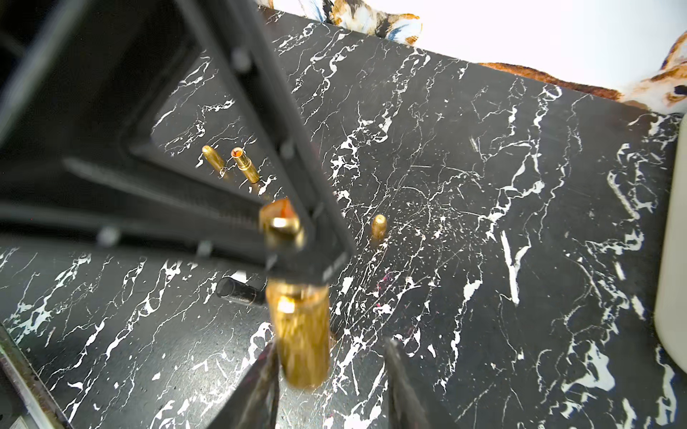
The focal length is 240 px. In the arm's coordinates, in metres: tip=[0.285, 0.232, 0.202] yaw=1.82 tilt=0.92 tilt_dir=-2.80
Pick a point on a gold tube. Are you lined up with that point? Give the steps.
Gold tube: pixel (244, 163)
Where the gripper would land if it went straight down: (334, 354)
Error right in the picture ≈ -0.143 m
Error up in the picture ≈ 0.210 m
Picture right, in the arm's axes = (cos(yaw), sin(yaw)) = (cos(1.82), sin(1.82)) = (-0.247, 0.969)
Picture up, in the arm's axes = (-sin(yaw), cos(yaw)) = (-0.969, -0.247)
Move = error right · picture right + error up · picture up = -0.143 · (-0.247, 0.969) + 0.210 · (-0.969, -0.247) = (-0.168, -0.190) m
New position = tip + move = (0.285, 0.232) + (-0.168, -0.190) = (0.117, 0.042) m
Distance to move = √((-0.168)² + (-0.190)²) = 0.254 m
Lined up (within 0.02 m)? 0.254 ≥ 0.02, so no
